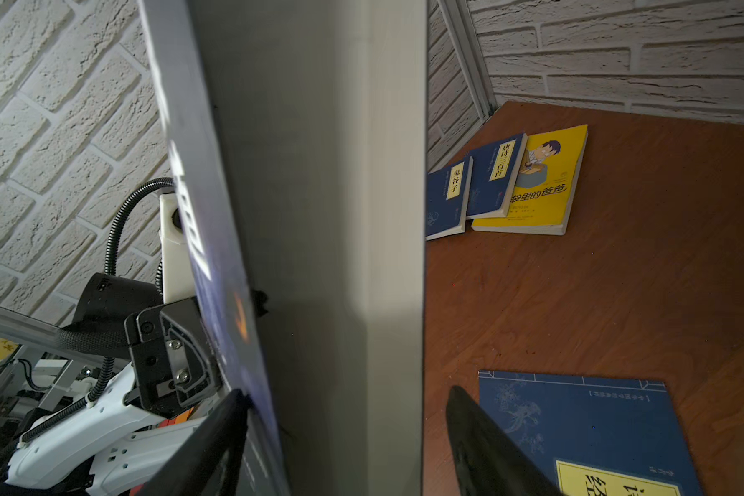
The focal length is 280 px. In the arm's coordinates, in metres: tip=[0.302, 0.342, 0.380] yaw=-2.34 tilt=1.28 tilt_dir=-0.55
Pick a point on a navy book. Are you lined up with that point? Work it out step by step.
Navy book: at (589, 431)
Going straight down, the gripper lands at: (548, 491)
Offset right in the picture ≈ 0.062 m
Offset up in the picture ≈ 0.046 m
Picture right, in the arm's axes = (cos(yaw), sin(yaw)) = (cos(-2.34), sin(-2.34)) = (-0.696, -0.718)
Picture up, in the arm's axes = (-sin(yaw), cos(yaw)) = (0.718, -0.696)
Move = offset right × picture right + offset up × picture up = 0.062 × (-0.696, -0.718) + 0.046 × (0.718, -0.696) = (-0.010, -0.077) m
Target = tip + move = (0.302, 0.342) + (-0.010, -0.077) = (0.292, 0.265) m
Length of the move = √((-0.010)² + (-0.077)²) = 0.078 m
Lined up (within 0.02 m)? 0.078 ≥ 0.02, so no
